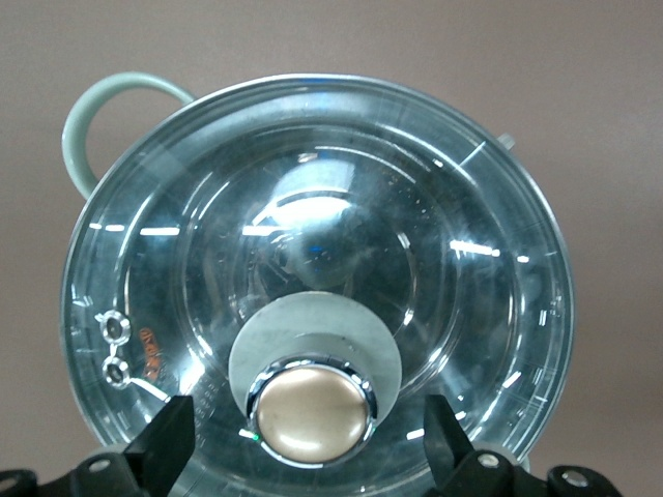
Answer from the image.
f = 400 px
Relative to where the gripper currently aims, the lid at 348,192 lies 0.017 meters to the right and 0.089 meters up.
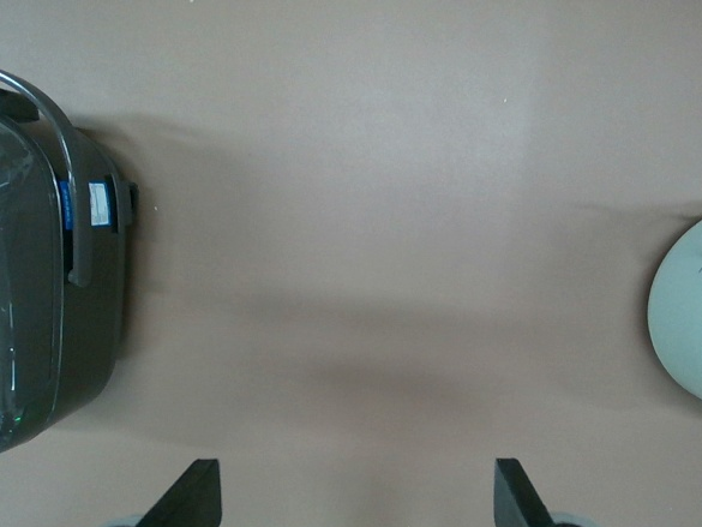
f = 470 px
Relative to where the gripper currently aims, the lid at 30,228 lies 0.318 meters to the left and 0.098 meters up.
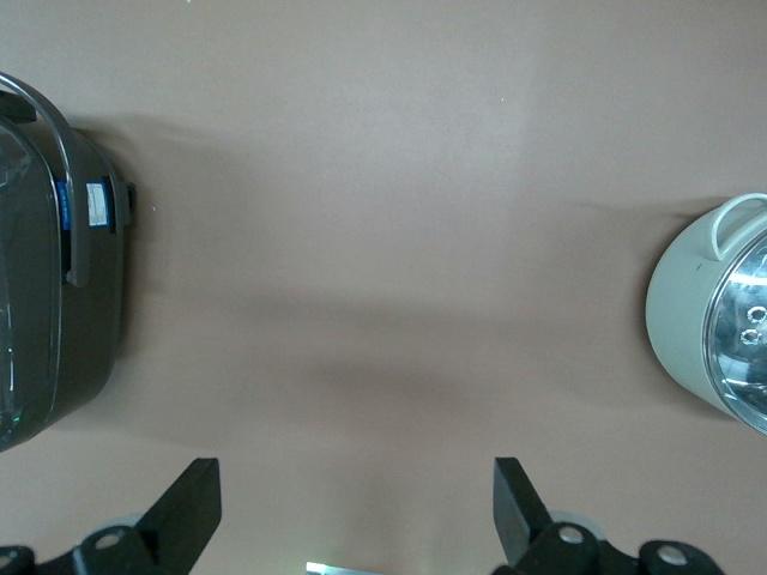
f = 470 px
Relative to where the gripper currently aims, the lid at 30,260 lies 0.319 meters to the left and 0.069 meters up.
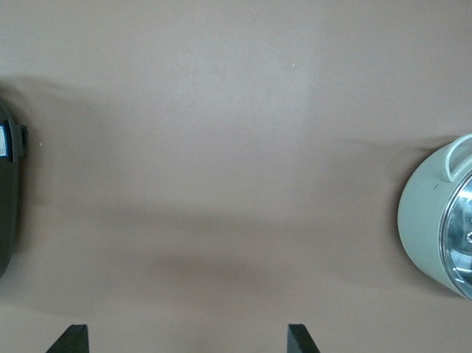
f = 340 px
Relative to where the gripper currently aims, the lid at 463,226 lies 0.342 meters to the right and 0.009 meters up.
